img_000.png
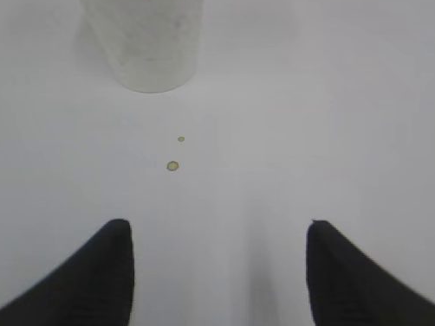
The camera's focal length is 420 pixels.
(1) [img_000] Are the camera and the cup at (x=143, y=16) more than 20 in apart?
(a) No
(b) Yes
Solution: (a)
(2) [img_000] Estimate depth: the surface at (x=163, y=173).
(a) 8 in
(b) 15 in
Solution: (a)
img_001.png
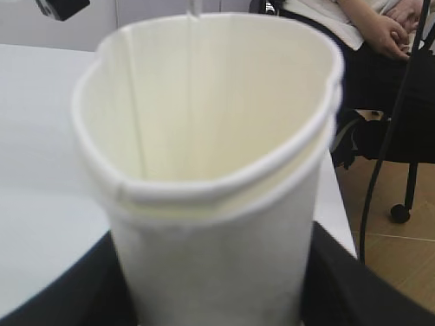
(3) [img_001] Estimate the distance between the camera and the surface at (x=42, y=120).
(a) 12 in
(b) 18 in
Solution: (b)
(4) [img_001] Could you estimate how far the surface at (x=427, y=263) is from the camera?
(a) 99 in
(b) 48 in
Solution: (b)
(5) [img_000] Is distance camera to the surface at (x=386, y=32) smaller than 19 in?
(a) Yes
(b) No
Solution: (a)
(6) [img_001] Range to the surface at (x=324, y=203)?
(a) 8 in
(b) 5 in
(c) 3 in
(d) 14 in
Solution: (d)
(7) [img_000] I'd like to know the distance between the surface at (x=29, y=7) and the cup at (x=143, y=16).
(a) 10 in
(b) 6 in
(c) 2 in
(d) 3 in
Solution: (b)
